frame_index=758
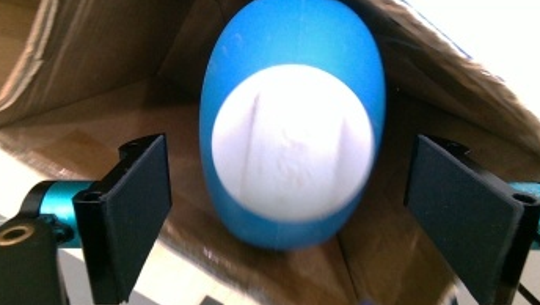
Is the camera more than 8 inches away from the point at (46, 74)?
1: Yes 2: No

2

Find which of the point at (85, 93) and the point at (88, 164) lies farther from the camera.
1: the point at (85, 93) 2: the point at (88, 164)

1

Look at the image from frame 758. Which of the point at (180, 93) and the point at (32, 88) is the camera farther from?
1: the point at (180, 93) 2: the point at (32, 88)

1

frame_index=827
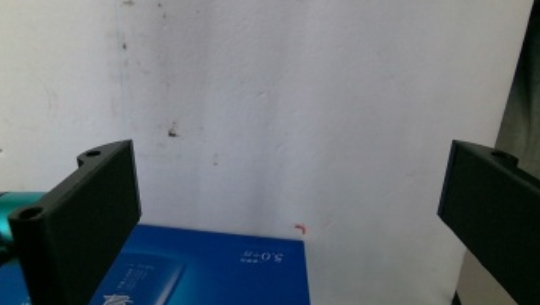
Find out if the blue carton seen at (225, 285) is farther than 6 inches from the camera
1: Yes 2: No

1

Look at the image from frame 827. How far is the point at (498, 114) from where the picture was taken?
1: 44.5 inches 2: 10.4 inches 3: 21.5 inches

2

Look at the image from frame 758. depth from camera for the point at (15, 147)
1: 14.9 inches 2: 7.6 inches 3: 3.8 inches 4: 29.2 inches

3

